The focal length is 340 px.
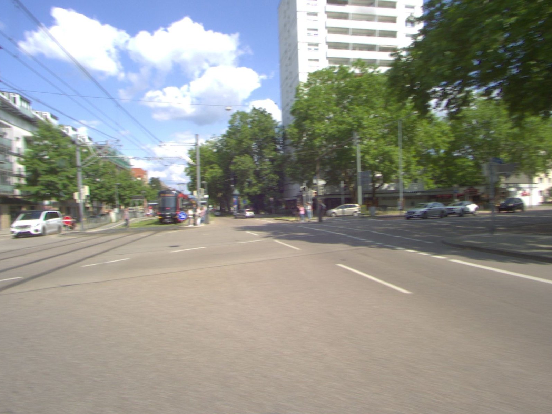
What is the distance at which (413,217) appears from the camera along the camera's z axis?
98.1 ft

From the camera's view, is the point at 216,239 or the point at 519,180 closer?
the point at 216,239

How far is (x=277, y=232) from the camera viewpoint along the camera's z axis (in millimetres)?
19418

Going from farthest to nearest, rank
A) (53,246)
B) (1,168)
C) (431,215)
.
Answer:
(1,168), (431,215), (53,246)

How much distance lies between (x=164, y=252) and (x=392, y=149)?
34.8m

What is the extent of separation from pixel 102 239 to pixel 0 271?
9009 millimetres

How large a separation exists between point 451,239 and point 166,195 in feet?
90.3

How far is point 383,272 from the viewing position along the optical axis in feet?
25.3

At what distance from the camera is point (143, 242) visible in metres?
15.4

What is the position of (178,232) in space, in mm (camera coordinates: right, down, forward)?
(-6336, 1578, 21982)

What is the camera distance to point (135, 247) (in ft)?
43.9

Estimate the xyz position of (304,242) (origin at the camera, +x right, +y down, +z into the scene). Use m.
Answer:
(1.17, 1.39, 13.85)

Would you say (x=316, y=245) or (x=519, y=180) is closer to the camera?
(x=316, y=245)

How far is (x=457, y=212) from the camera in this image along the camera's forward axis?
109ft

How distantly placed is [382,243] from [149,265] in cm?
888

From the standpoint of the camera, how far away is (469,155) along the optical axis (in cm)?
6075

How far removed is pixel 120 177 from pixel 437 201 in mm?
68033

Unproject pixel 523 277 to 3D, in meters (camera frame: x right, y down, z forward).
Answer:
(5.21, 1.42, 7.17)

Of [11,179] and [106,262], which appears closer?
[106,262]

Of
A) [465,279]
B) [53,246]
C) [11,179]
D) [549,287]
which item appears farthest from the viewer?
[11,179]

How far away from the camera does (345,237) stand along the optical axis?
15380mm

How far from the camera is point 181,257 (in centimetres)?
1020

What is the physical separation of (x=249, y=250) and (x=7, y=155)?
44.4m
